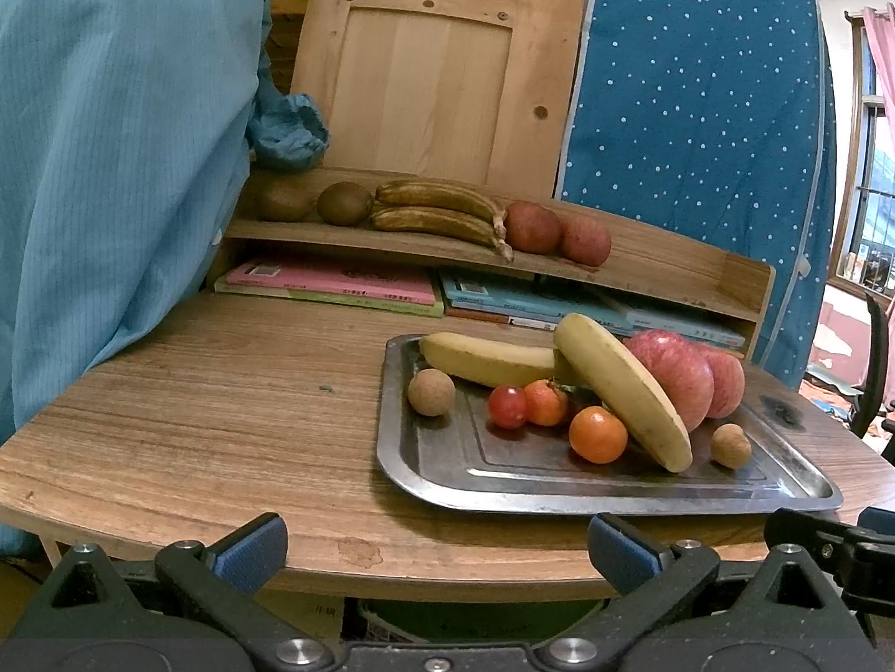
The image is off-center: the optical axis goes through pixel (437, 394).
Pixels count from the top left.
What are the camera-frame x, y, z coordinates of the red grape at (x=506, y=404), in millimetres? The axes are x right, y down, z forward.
(39, -1, 257)

